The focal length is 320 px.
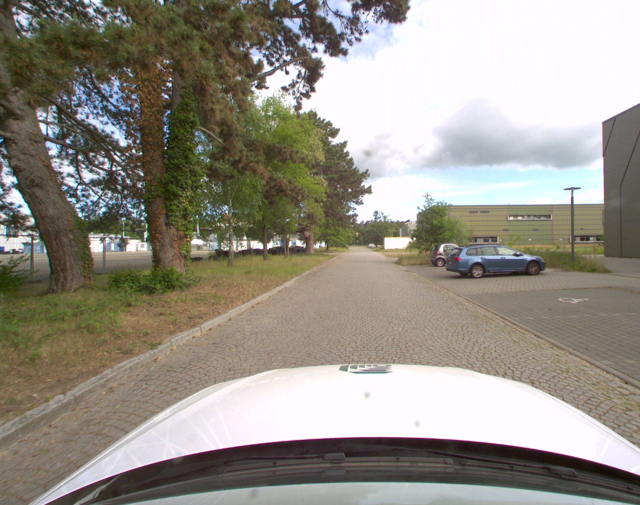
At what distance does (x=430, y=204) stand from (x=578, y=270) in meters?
13.0

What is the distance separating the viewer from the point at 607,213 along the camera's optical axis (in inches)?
816

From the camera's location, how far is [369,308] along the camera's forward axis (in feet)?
24.3

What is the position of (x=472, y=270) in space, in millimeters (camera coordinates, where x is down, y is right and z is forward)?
(803, 6897, 13624)

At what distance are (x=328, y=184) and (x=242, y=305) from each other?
22.6m

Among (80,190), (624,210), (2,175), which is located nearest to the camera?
(2,175)

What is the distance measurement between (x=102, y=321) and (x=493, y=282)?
11666 mm

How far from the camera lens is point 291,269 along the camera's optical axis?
16362mm

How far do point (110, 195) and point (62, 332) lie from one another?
10.6 metres

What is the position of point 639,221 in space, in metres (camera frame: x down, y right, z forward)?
(-1.96, 20.65, 18.08)

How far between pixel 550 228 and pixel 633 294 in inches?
3092

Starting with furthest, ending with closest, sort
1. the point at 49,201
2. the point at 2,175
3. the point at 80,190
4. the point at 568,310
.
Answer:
the point at 80,190, the point at 2,175, the point at 49,201, the point at 568,310

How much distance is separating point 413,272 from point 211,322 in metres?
13.7

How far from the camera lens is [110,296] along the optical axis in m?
7.33

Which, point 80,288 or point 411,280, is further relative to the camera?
point 411,280

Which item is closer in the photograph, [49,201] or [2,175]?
[49,201]

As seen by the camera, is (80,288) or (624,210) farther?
(624,210)

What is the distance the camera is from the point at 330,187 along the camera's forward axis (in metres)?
29.1

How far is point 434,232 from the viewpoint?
80.5ft

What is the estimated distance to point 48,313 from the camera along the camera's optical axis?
644 cm

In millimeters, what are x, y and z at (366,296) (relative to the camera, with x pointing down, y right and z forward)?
(1256, 1384, 9162)

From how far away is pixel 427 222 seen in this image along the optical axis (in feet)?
80.3

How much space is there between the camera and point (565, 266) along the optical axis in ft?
48.6
